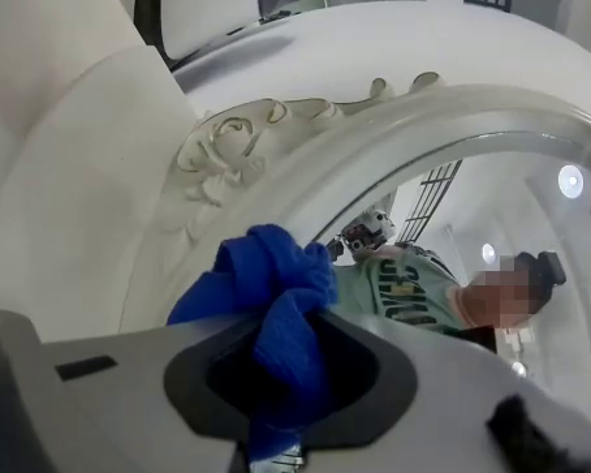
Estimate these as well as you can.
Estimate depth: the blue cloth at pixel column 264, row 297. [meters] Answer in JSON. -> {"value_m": 0.105}
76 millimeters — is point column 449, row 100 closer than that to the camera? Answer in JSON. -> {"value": false}
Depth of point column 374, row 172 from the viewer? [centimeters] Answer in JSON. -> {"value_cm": 13.4}
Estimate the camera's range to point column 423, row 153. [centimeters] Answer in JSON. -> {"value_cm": 13.8}
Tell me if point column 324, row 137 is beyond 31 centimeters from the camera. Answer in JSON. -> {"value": false}
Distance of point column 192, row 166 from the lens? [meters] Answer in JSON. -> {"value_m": 0.171}
